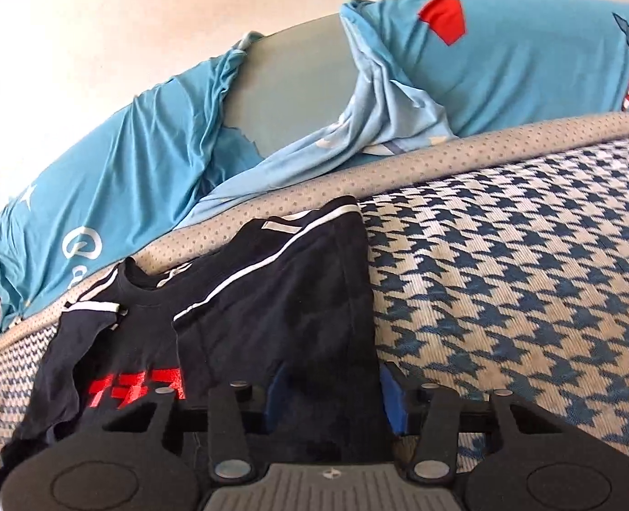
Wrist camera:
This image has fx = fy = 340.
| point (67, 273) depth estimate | 37 centimetres. |
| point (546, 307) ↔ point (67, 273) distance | 50 centimetres. |
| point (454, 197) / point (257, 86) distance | 20 centimetres. |
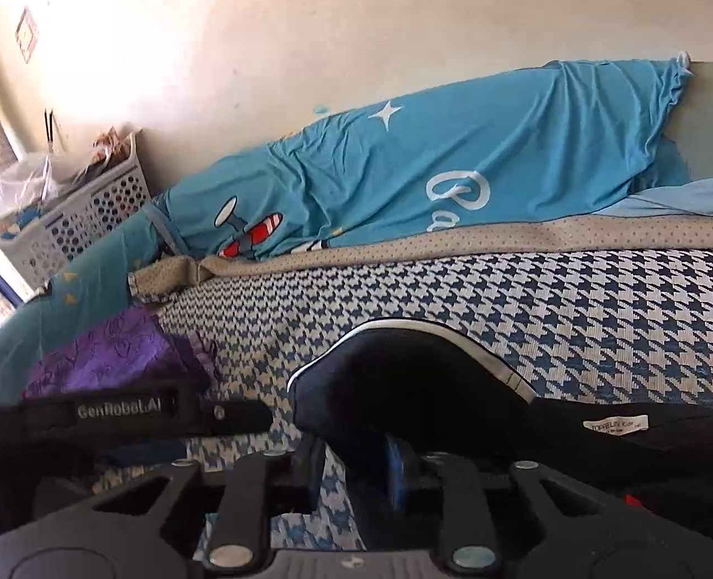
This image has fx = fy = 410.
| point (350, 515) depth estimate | 24 centimetres. |
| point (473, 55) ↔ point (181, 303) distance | 58 centimetres. |
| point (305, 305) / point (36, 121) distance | 126 centimetres. |
